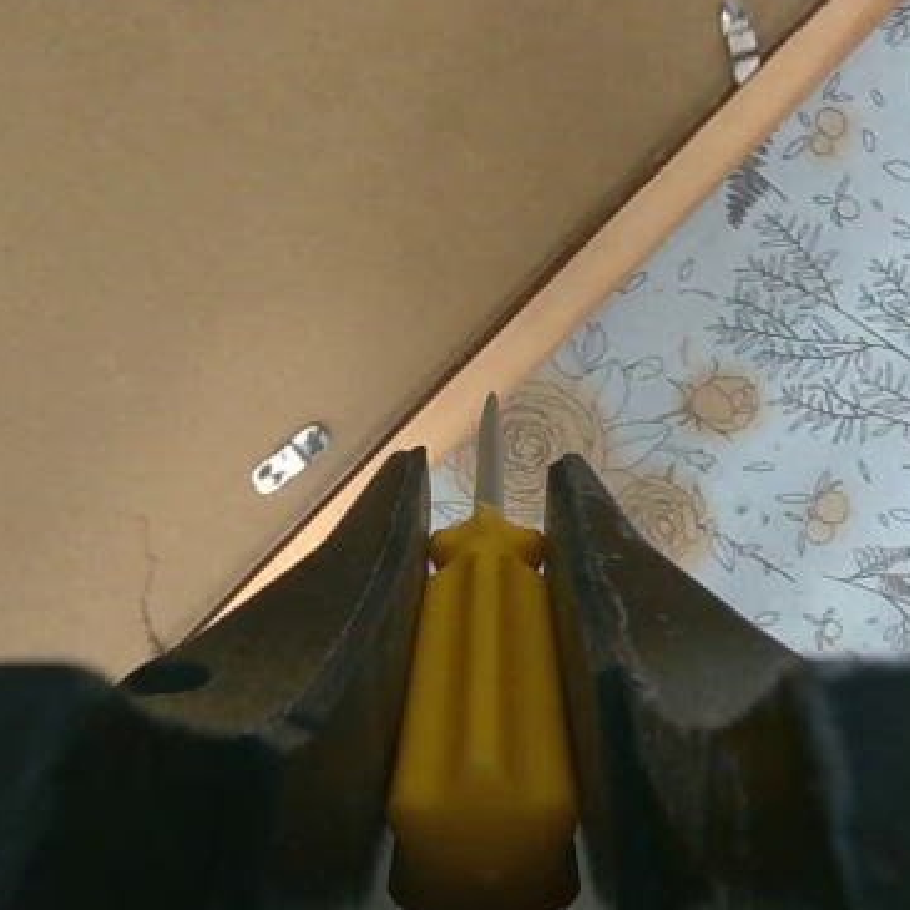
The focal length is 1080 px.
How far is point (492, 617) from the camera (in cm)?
10.7
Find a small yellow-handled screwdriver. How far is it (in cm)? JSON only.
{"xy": [487, 794], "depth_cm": 8.3}
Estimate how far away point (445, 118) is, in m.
0.286
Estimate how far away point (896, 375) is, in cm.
30.8
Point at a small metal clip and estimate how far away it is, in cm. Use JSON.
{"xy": [282, 467], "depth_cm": 29.3}
